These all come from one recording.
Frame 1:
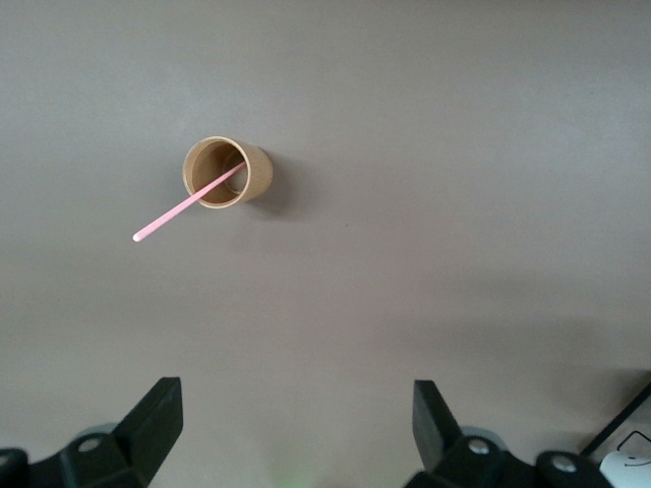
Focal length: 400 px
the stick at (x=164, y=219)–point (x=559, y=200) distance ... 522 millimeters
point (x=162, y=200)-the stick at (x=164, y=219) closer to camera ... the stick at (x=164, y=219)
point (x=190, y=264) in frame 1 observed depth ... 606 millimeters
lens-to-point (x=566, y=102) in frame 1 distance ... 529 millimeters
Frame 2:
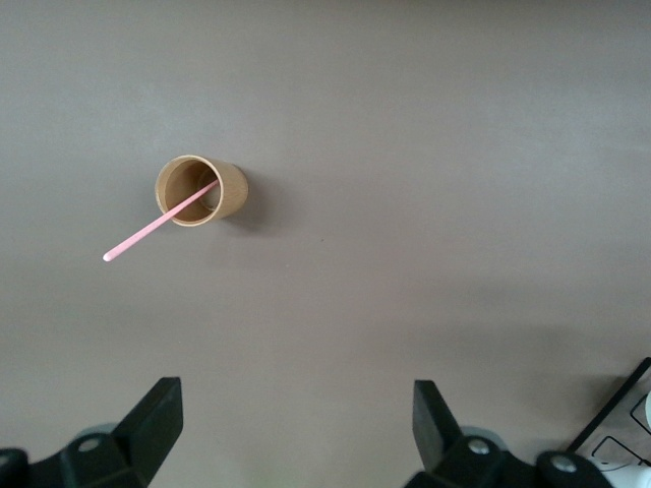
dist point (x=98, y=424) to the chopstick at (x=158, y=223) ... 423 millimeters
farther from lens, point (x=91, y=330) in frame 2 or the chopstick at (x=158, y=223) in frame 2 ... point (x=91, y=330) in frame 2
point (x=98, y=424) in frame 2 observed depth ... 640 millimeters
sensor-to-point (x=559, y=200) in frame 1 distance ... 553 millimeters
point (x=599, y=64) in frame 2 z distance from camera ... 538 millimeters
